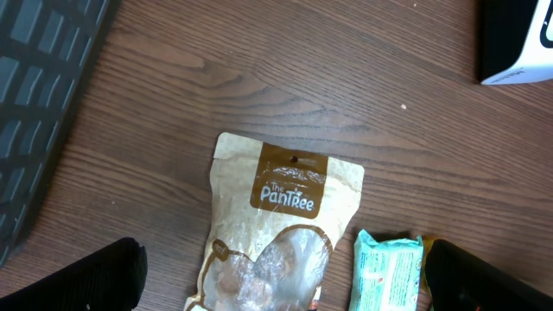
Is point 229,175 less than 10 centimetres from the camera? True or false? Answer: false
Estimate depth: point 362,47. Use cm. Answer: ~29.9 centimetres
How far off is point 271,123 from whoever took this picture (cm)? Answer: ~29.3 centimetres
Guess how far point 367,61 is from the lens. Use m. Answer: ~0.301 metres
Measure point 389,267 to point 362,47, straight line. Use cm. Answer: ~23.3 centimetres
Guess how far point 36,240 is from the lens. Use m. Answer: ~0.271 metres
